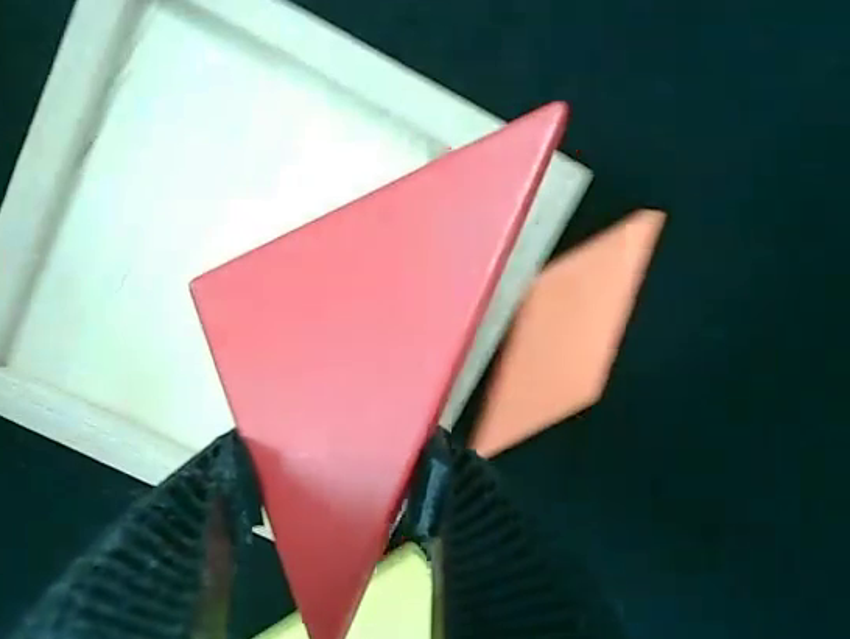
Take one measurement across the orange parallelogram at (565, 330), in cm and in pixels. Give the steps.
Real size ≈ 2.9 cm
Edge pixels: (516, 311), (617, 351)
Size in the image = √((617 - 516)² + (351 - 311)²) = 109 px
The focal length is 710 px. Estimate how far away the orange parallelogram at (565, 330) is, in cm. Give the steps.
Depth = focal length × real size / size in the image = 710 × 2.9 / 109 = 18.9 cm
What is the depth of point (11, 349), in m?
0.183
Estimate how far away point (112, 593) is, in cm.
9.0
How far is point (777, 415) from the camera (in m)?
0.193
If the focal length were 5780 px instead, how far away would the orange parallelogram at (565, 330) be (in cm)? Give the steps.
Depth = focal length × real size / size in the image = 5780 × 2.9 / 109 = 153.8 cm
